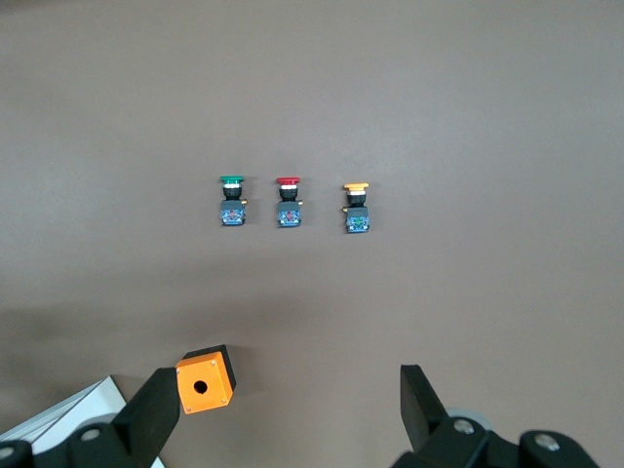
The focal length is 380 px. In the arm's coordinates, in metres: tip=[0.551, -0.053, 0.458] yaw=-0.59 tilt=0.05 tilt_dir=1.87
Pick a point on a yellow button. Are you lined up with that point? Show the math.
Yellow button: at (355, 209)
Going straight down, the gripper lands at: (316, 248)
Offset right in the picture ≈ 0.062 m
Offset up in the picture ≈ 0.064 m
Picture right, in the arm's axes = (cos(yaw), sin(yaw)) = (cos(-0.59), sin(-0.59)) = (0.831, -0.556)
Picture up, in the arm's axes = (-sin(yaw), cos(yaw)) = (0.556, 0.831)
Move = offset right × picture right + offset up × picture up = 0.062 × (0.831, -0.556) + 0.064 × (0.556, 0.831) = (0.087, 0.019) m
Target = tip + move = (0.551, -0.053) + (0.087, 0.019) = (0.638, -0.034) m
Length of the move = √(0.087² + 0.019²) = 0.089 m
Lined up (within 0.02 m)? 0.089 ≥ 0.02, so no
